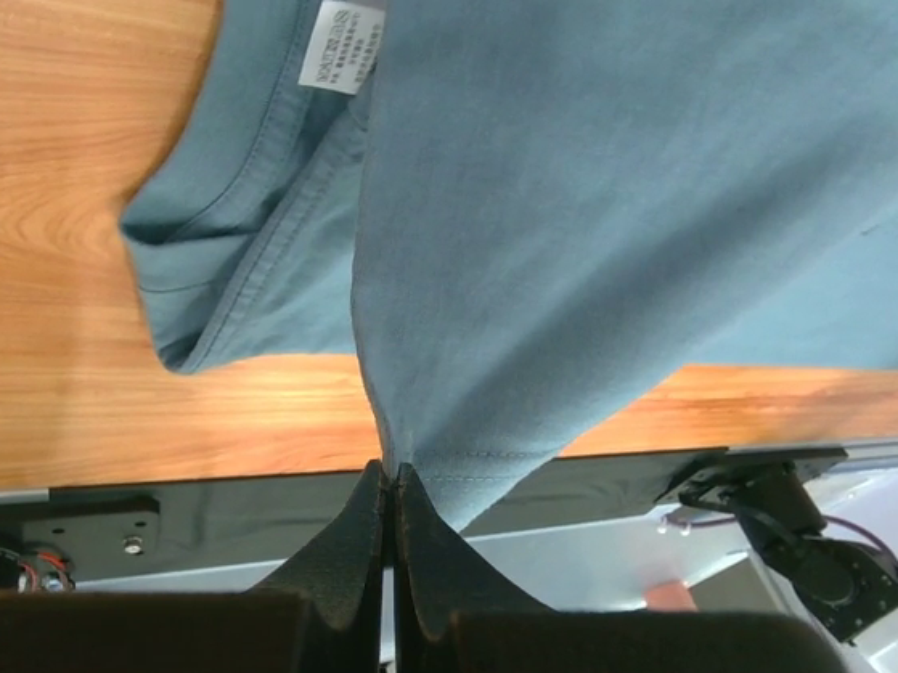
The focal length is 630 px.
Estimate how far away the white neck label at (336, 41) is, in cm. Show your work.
Physical size ≈ 1.7 cm
Opposite edges: (311, 35), (376, 51)
Apparent size = √((376 − 311)² + (51 − 35)²) = 67 px
Distance = focal length × physical size / apparent size = 630 × 1.7 / 67 = 16.0 cm
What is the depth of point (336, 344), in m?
0.261
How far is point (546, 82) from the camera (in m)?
0.173
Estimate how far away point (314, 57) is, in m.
0.156
